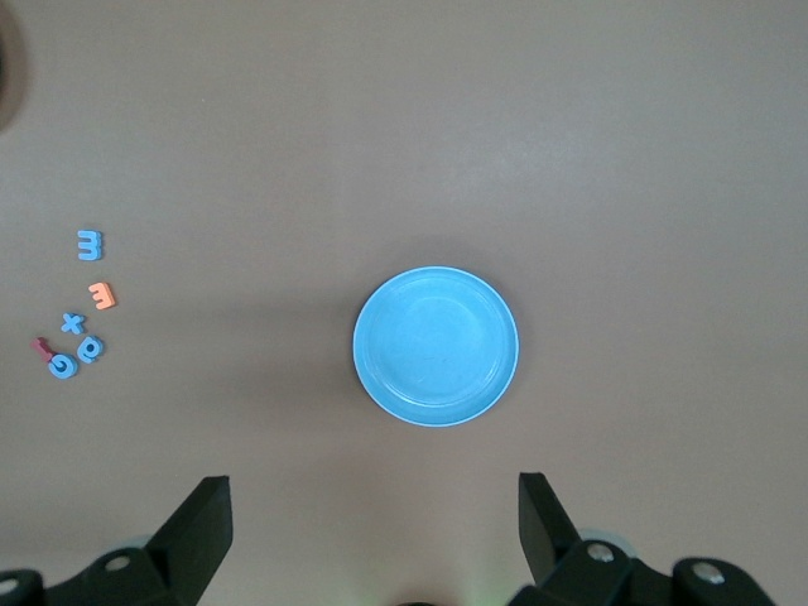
Measure the width of the blue plate located at (436, 340) from the image. [m]
Answer:
0.196
How far from the camera would you say the blue plus located at (73, 321) is (m)?
Answer:
0.618
Depth estimate for the blue plate located at (436, 340), please. [m]
Answer:
0.601
